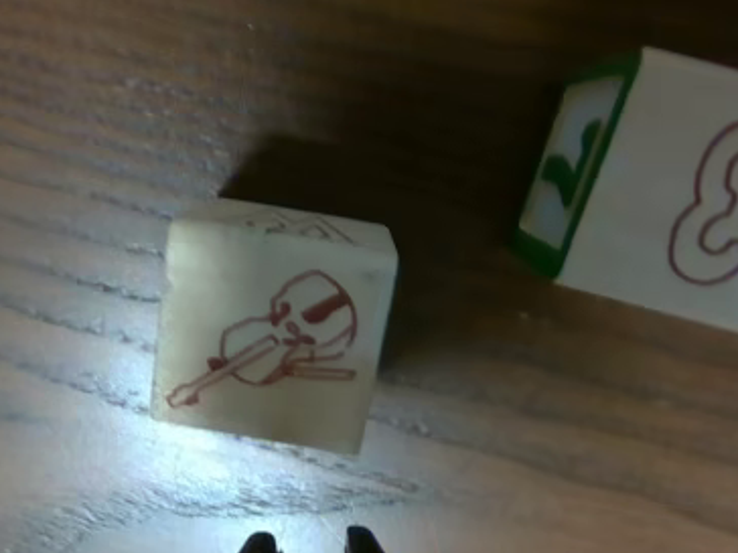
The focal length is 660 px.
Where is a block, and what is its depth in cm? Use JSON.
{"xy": [706, 167], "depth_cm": 7.8}
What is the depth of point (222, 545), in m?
0.14
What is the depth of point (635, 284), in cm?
8.3
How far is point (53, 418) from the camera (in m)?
0.13
